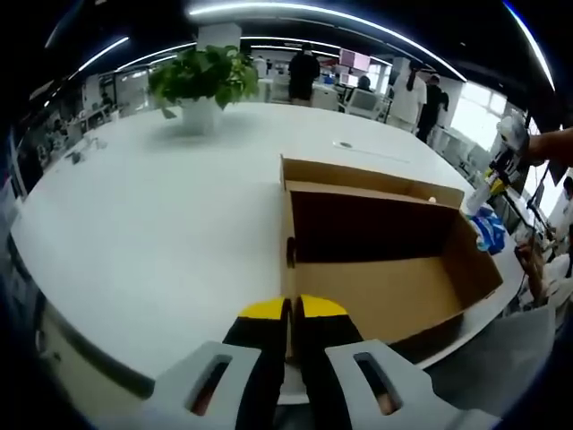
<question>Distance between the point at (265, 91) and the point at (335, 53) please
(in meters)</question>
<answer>4.284 m.</answer>
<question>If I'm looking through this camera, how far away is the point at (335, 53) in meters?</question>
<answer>4.477 m.</answer>
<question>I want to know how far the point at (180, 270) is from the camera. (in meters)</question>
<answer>0.200 m.</answer>
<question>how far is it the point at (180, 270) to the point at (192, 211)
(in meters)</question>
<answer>0.108 m.</answer>
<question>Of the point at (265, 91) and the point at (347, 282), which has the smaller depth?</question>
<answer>The point at (347, 282).</answer>
